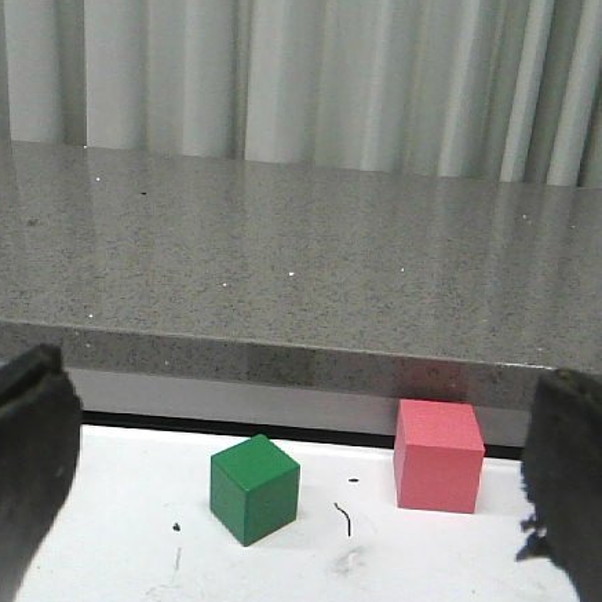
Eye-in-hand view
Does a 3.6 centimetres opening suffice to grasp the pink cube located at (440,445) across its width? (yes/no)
no

